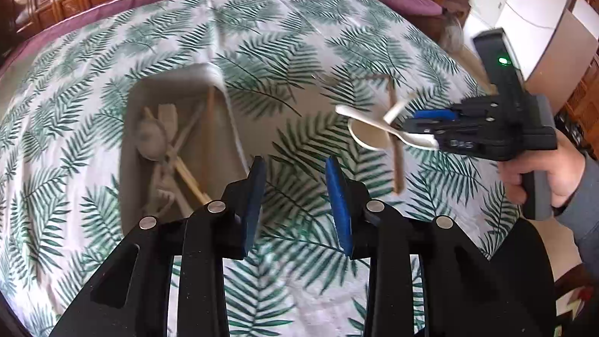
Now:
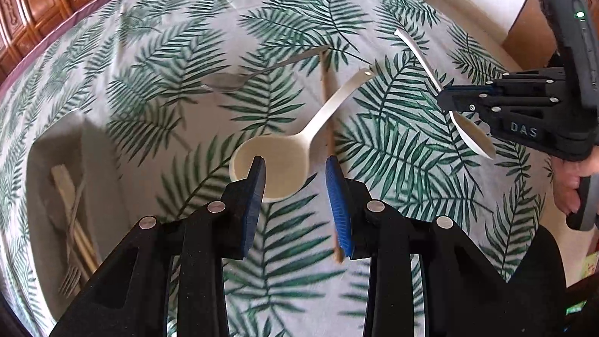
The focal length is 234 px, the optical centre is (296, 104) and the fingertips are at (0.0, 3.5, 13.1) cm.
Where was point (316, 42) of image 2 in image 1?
[380, 69]
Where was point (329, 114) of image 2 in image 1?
[395, 113]
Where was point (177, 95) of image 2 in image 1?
[285, 80]
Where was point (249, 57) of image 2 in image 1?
[337, 69]
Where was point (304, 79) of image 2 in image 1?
[374, 90]
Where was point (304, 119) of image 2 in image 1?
[378, 112]
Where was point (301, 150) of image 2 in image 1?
[379, 126]
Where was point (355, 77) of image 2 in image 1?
[408, 93]
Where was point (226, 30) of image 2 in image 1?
[317, 47]
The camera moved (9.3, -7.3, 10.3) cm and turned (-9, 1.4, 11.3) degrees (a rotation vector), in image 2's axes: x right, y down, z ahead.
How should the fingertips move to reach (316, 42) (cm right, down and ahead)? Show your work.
Match in image 1: (380, 69)
Lens distortion: too large to triangulate
Depth: about 27.0 cm
Right of the camera: about 2.4 cm
Down from the camera: about -7.4 cm
From the fingertips = (right, down, depth) - fingertips = (2.4, -7.4, 27.0) - (0.0, 3.5, 13.1) = (2.4, -10.9, 13.9) cm
Between the fingers? no
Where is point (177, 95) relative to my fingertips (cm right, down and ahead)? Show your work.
Match in image 1: (285, 80)
Lens distortion: too large to triangulate
Depth: about 22.9 cm
Right of the camera: about -12.9 cm
Down from the camera: about -1.0 cm
From the fingertips = (right, down, depth) - fingertips = (-12.9, -1.0, 22.9) - (0.0, 3.5, 13.1) = (-12.9, -4.5, 9.8) cm
Between the fingers? no
